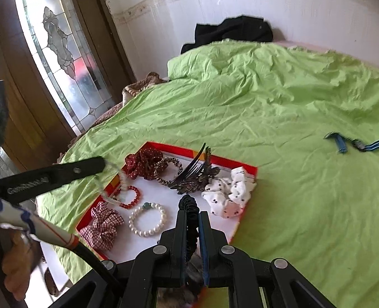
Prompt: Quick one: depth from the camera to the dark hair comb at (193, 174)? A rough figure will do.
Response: Looks like 29 centimeters.

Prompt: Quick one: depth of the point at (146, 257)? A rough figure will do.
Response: Looks like 6 centimeters.

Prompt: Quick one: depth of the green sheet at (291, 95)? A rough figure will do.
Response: Looks like 44 centimeters.

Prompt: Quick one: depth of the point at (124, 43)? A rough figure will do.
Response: Looks like 97 centimeters.

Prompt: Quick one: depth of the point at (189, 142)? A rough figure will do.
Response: Looks like 41 centimeters.

